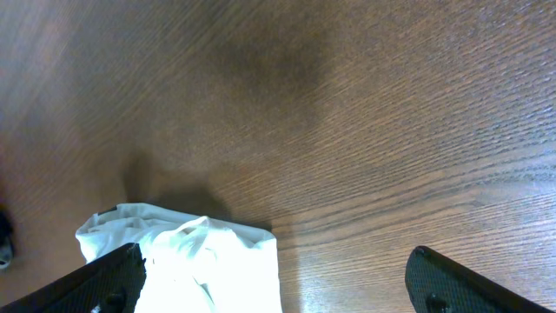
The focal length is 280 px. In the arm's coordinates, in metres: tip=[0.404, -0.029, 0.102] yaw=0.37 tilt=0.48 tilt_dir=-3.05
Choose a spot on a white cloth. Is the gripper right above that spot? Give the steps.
White cloth: at (211, 264)
Where the gripper would land: (349, 163)
Error right in the image ≈ -0.090 m
Error up in the image ≈ -0.084 m
Image right, in the arm's axes = (cos(yaw), sin(yaw)) = (cos(0.37), sin(0.37)) = (0.932, 0.362)
Image up, in the arm's axes = (-sin(yaw), cos(yaw)) = (-0.362, 0.932)
Move = error right * image right + error up * image up = -0.090 * (0.932, 0.362) + (-0.084) * (-0.362, 0.932) = (-0.053, -0.111) m
Target = tip + move = (0.404, -0.029) + (-0.053, -0.111) = (0.351, -0.140) m
Length of the move = sqrt((-0.053)^2 + (-0.111)^2) = 0.123 m
Lined up (within 0.02 m)? 0.123 >= 0.02, so no
